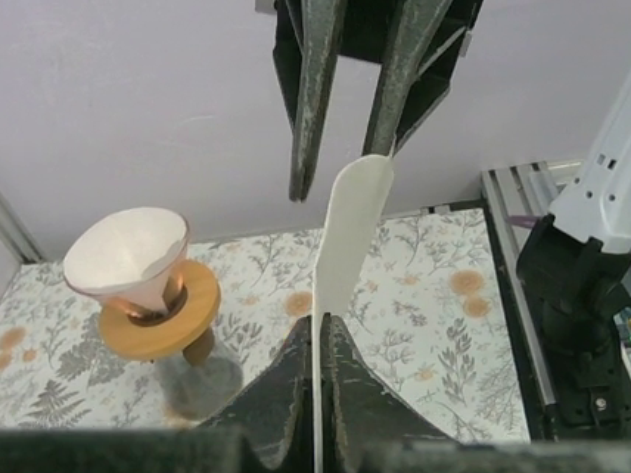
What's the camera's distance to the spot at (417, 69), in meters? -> Roughly 0.162 m.
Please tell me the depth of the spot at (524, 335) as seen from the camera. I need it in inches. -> Approximately 23.3 in.
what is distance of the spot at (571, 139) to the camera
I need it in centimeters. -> It's roughly 78.9 cm from the lens.
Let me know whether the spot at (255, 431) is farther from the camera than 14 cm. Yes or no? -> No.
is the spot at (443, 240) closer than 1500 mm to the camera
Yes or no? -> Yes.
